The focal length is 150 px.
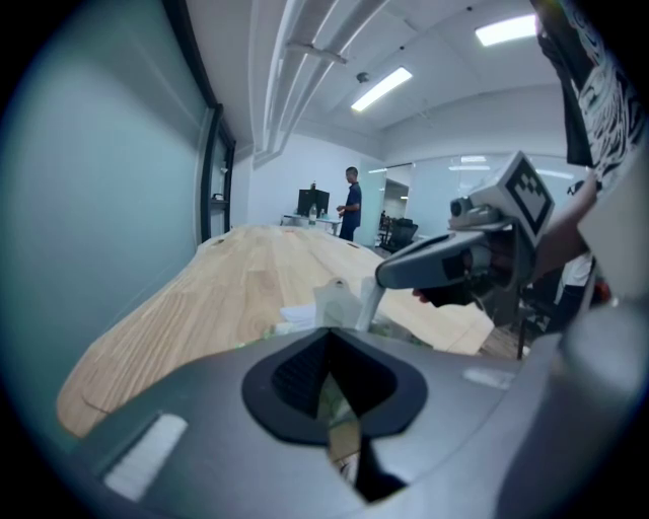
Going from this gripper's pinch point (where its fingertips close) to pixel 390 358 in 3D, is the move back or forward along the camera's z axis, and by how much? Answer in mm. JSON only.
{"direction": "back", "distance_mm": 51}

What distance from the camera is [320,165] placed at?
3283mm

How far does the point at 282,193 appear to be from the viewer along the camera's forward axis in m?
3.12

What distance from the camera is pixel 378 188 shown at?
13.420 feet

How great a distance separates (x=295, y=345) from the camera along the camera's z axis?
78 millimetres

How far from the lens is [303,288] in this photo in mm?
331

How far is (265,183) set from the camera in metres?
2.92

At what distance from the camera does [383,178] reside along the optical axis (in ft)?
13.38

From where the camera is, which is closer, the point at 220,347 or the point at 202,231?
the point at 220,347

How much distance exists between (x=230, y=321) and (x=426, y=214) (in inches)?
144.97

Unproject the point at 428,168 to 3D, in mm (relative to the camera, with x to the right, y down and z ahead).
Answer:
(2221, -1884, 2745)

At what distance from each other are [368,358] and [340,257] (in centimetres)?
53.6

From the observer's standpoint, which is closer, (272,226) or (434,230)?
(272,226)

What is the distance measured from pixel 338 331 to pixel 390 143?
500.4 cm

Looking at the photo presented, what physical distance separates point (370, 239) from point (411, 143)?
282.1 centimetres

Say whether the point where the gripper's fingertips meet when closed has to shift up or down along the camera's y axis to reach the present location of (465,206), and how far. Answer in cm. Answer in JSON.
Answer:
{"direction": "up", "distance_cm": 10.4}

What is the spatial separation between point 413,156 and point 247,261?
4173mm

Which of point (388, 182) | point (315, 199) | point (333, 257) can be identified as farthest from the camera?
point (388, 182)

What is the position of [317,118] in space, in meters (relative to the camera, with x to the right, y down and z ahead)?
(-0.225, -3.222, 2.897)

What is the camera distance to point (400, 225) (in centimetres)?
310.5

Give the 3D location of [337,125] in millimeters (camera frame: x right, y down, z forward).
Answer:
(241, -3208, 3123)

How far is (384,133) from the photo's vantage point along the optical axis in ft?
12.05

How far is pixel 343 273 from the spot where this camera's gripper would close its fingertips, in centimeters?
33.8

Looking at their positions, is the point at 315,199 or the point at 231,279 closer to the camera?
the point at 231,279

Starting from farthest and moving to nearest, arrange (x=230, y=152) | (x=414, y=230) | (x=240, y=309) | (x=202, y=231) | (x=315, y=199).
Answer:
(x=414, y=230) → (x=315, y=199) → (x=230, y=152) → (x=202, y=231) → (x=240, y=309)

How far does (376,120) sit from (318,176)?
2288 millimetres

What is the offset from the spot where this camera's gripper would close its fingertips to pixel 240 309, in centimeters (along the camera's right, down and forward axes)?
(-15.3, 4.0, 11.8)
